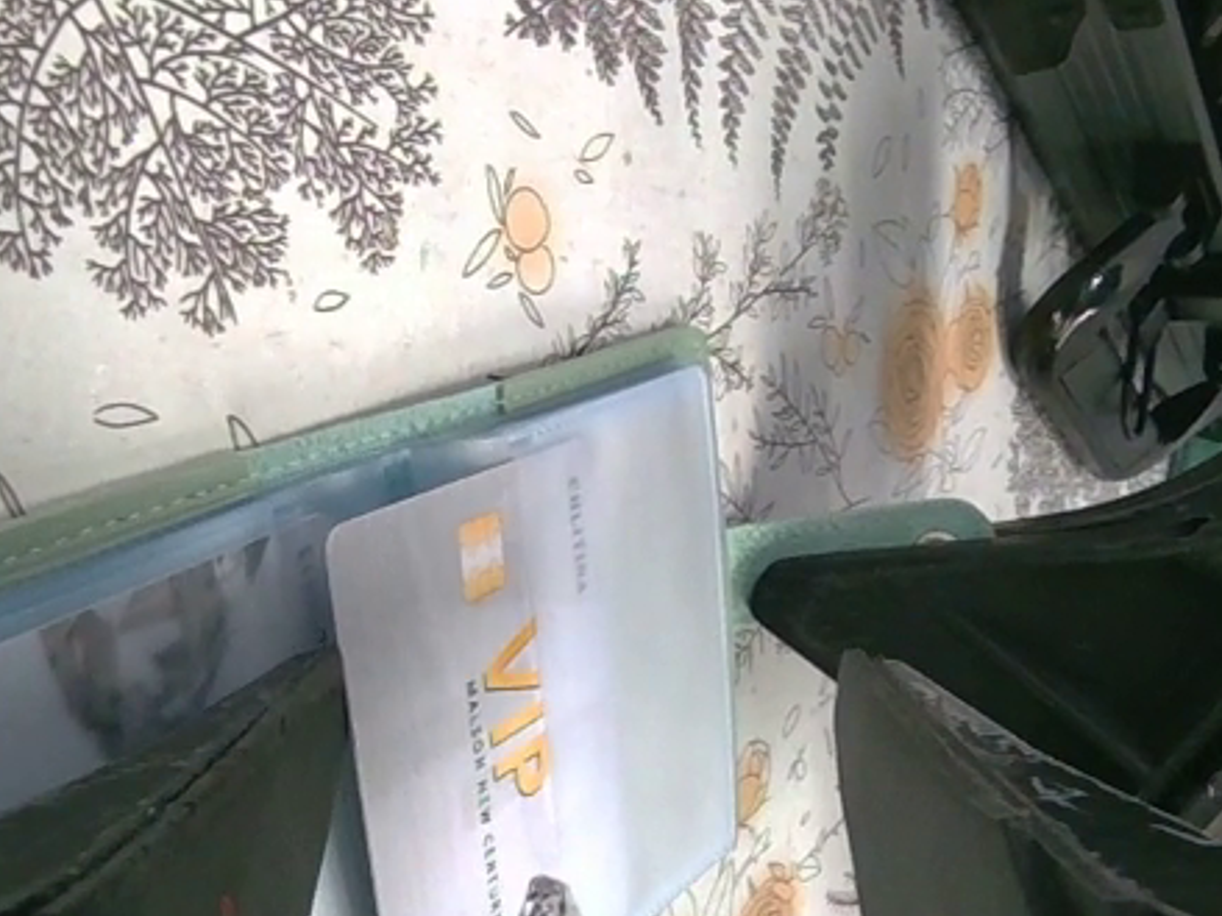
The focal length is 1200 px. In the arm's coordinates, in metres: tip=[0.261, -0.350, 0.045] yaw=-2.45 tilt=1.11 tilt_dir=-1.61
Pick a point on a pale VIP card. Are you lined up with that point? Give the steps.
Pale VIP card: at (469, 580)
Going straight down, the gripper lands at: (446, 657)
Gap right in the image ~ 0.005 m
Gap up in the image ~ 0.010 m
Image right, in the arm's axes = (cos(yaw), sin(yaw)) = (cos(-2.45), sin(-2.45)) = (-0.770, -0.638)
Image up, in the arm's axes = (-sin(yaw), cos(yaw)) = (0.638, -0.770)
Move = gap right * image right + gap up * image up = 0.005 * (-0.770, -0.638) + 0.010 * (0.638, -0.770) = (0.003, -0.011) m
Goal = tip + move = (0.261, -0.350) + (0.003, -0.011) = (0.264, -0.361) m
Distance to move = sqrt(0.003**2 + (-0.011)**2) = 0.011 m
Lined up (within 0.02 m)? 0.011 < 0.02, so yes
